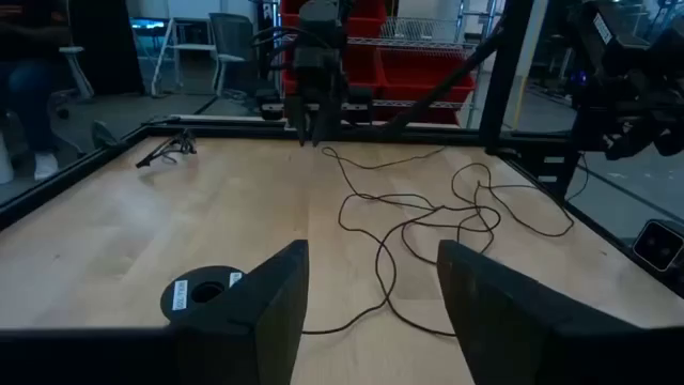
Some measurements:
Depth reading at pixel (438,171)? 63 centimetres.
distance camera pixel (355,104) 59 centimetres.
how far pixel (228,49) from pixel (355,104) 302 centimetres.
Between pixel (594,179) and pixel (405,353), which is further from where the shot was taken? Pixel (594,179).
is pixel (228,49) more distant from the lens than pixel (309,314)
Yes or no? Yes.
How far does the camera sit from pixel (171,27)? 399 centimetres.
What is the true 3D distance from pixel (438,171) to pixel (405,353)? 41 centimetres.
